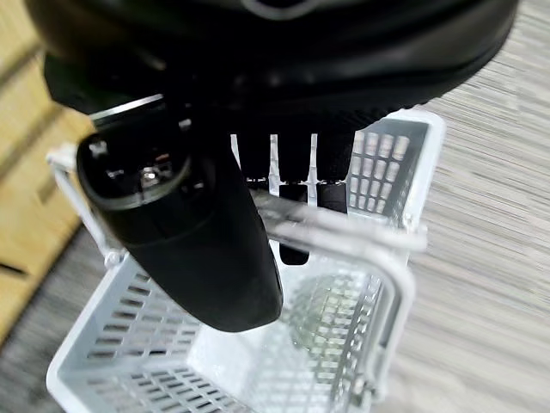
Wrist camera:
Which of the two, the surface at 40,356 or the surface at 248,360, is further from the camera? The surface at 40,356.
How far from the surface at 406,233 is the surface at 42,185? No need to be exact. Approx. 23 inches.
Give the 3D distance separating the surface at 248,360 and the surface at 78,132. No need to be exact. Approx. 21 inches.
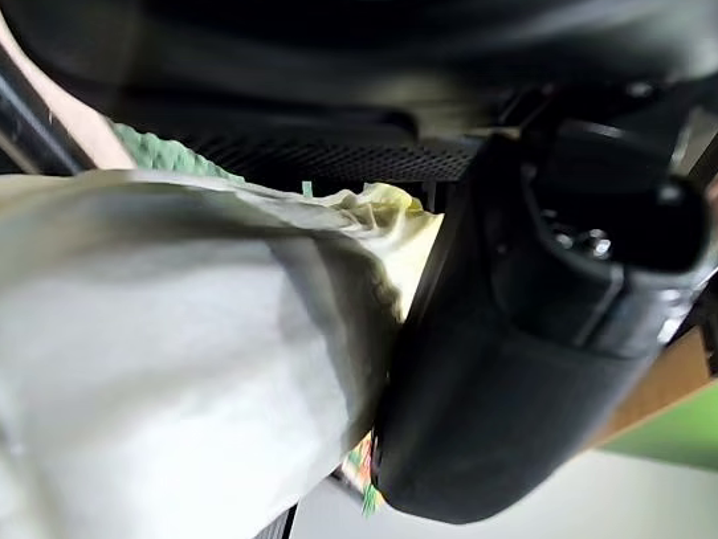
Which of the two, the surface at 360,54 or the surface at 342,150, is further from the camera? The surface at 342,150.
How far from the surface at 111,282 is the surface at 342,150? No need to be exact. Approx. 2 inches.
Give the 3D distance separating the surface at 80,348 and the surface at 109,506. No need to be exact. Approx. 1 inch.
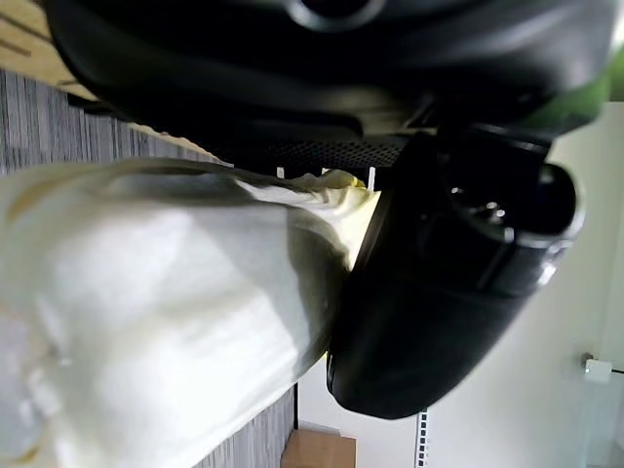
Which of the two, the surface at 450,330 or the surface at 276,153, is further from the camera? The surface at 276,153.
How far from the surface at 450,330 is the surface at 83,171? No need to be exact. Approx. 4 inches.
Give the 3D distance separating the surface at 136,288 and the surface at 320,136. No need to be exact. Approx. 2 inches.
